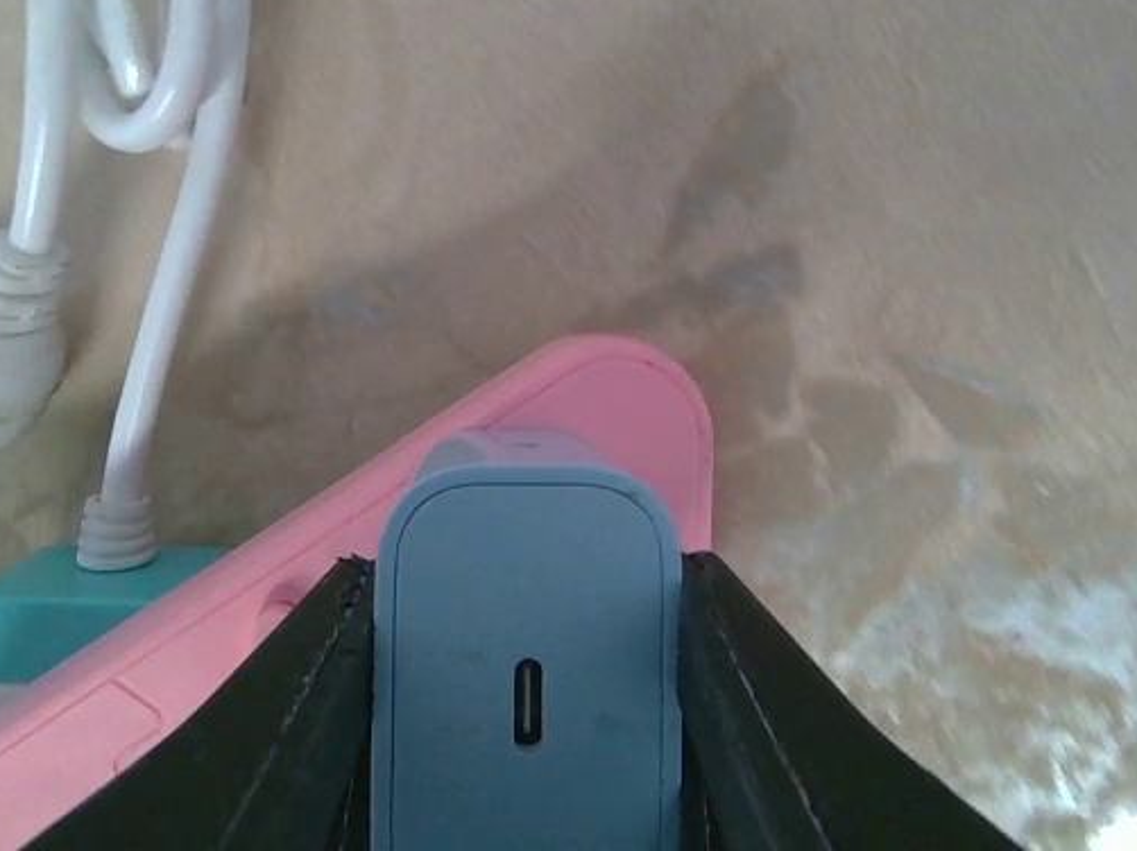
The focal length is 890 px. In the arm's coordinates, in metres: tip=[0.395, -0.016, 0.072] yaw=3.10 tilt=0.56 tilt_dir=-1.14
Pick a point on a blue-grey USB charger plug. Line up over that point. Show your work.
Blue-grey USB charger plug: at (524, 673)
Going straight down, the gripper lands at: (529, 611)
Error right in the picture ≈ 0.005 m
Error up in the picture ≈ -0.001 m
Picture right, in the arm's axes = (cos(yaw), sin(yaw)) = (cos(3.10), sin(3.10)) = (-0.999, 0.042)
Picture up, in the arm's axes = (-sin(yaw), cos(yaw)) = (-0.042, -0.999)
Move = error right × picture right + error up × picture up = 0.005 × (-0.999, 0.042) + (-0.001) × (-0.042, -0.999) = (-0.005, 0.001) m
Target = tip + move = (0.395, -0.016) + (-0.005, 0.001) = (0.390, -0.015) m
Length of the move = √((-0.005)² + 0.001²) = 0.005 m
Lined up already (within 0.02 m)? 0.005 < 0.02, so yes
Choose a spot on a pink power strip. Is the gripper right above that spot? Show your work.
Pink power strip: at (580, 410)
Going straight down, the gripper lands at: (529, 611)
Error right in the picture ≈ -0.002 m
Error up in the picture ≈ 0.019 m
Picture right, in the arm's axes = (cos(yaw), sin(yaw)) = (cos(3.10), sin(3.10)) = (-0.999, 0.042)
Picture up, in the arm's axes = (-sin(yaw), cos(yaw)) = (-0.042, -0.999)
Move = error right × picture right + error up × picture up = -0.002 × (-0.999, 0.042) + 0.019 × (-0.042, -0.999) = (0.001, -0.019) m
Target = tip + move = (0.395, -0.016) + (0.001, -0.019) = (0.396, -0.035) m
Length of the move = √(0.001² + (-0.019)²) = 0.019 m
Lined up (within 0.02 m)? 0.019 < 0.02, so yes
